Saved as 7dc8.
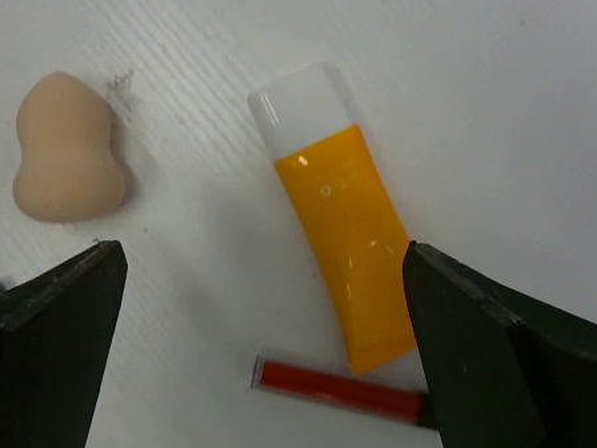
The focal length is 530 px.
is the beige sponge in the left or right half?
Left

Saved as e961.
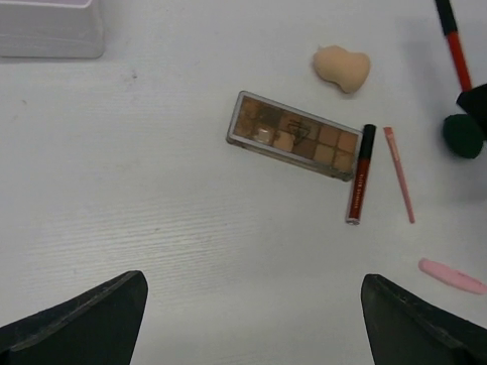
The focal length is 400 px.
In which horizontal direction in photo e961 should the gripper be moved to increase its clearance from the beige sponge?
Left

